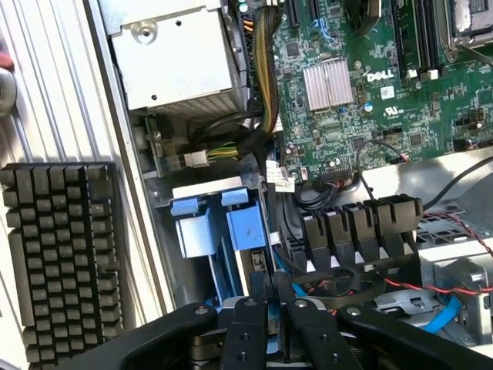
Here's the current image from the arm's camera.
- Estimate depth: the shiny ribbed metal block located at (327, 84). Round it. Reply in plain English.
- In this image, the depth of the shiny ribbed metal block located at (327, 84) is roughly 12 inches.
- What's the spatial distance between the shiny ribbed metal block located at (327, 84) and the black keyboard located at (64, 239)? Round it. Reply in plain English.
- The shiny ribbed metal block located at (327, 84) and the black keyboard located at (64, 239) are 13 inches apart.
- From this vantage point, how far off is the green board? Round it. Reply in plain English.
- The estimated depth of the green board from the camera is 12 inches.
